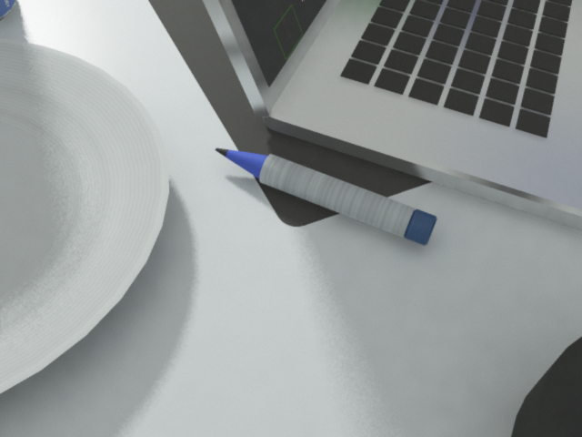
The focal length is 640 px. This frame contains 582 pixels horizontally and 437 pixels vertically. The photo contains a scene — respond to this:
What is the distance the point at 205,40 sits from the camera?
0.375 m

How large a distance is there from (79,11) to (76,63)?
77mm

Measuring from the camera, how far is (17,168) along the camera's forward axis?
29.6 cm

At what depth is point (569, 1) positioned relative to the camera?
1.338 feet

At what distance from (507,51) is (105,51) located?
0.230m

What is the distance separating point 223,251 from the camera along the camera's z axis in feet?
0.919

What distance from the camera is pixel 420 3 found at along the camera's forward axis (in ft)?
1.292

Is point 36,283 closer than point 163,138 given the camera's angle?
Yes

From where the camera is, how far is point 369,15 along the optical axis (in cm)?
38.3

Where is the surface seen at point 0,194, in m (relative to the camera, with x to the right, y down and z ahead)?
(-0.130, -0.011, 0.286)

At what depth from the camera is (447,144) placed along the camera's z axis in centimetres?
31.6

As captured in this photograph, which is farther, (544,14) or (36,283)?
(544,14)

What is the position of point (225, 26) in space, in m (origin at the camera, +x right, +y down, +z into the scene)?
(-0.030, -0.087, 0.292)

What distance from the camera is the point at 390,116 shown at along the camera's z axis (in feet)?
1.070

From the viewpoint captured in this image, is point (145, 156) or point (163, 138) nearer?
point (145, 156)

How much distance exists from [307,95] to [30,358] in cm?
18.6

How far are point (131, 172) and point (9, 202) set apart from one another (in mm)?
55

